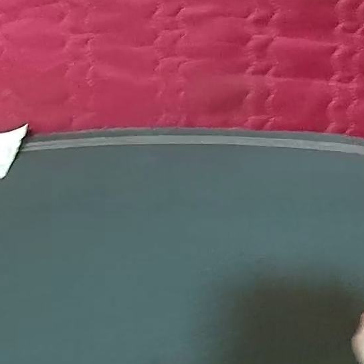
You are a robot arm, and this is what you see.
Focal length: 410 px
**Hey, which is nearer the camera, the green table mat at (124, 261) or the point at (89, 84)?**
The green table mat at (124, 261) is nearer.

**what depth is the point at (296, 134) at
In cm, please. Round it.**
Roughly 46 cm from the viewpoint.

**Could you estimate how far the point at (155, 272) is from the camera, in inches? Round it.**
I'd estimate 10 in.

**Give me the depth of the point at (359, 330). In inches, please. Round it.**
I'd say 8 in.

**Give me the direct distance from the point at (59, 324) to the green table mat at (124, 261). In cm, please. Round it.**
Around 6 cm, point to point.

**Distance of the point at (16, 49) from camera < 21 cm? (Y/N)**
N

